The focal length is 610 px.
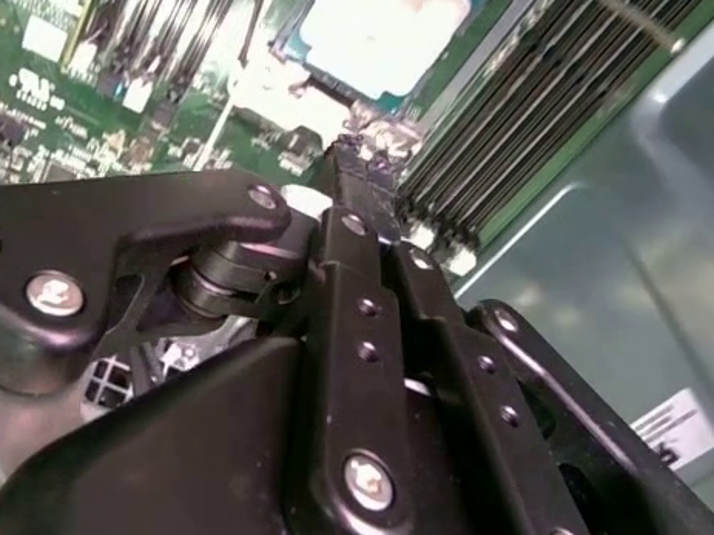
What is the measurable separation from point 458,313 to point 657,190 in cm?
11.3

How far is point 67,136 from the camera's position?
0.728 ft

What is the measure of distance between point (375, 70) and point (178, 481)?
16.7 centimetres

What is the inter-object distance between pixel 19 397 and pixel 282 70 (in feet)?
0.518

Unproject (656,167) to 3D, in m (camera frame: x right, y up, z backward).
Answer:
(0.094, 0.032, -0.200)

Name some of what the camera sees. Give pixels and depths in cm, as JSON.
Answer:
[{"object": "thin lever", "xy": [626, 10], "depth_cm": 19.6}]

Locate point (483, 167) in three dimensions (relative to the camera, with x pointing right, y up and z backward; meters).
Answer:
(0.047, 0.038, -0.232)

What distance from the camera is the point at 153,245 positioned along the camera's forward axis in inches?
3.55

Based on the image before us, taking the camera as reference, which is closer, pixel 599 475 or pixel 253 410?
pixel 253 410

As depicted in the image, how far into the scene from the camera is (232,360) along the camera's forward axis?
0.264 feet

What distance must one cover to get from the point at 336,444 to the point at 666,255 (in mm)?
148

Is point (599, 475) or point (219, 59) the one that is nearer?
point (599, 475)

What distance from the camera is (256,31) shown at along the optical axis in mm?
196

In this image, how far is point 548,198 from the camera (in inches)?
9.35

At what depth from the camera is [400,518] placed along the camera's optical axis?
6.3 centimetres

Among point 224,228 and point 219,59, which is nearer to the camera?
point 224,228

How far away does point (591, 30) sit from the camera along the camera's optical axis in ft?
0.657

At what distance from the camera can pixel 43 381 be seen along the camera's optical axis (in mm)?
67
